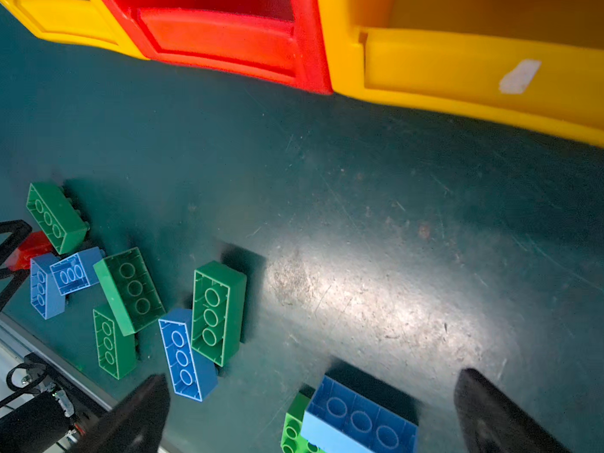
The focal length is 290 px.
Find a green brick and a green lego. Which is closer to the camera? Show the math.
Green brick: pixel (128, 287), depth ~ 25.3 cm
Green lego: pixel (220, 283), depth ~ 19.2 cm
Comparison: 19.2 < 25.3
Closer to the camera: green lego
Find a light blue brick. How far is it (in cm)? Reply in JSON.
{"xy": [364, 434], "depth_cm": 16.8}
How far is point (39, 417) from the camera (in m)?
0.357
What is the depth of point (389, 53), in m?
0.103
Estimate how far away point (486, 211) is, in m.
0.137
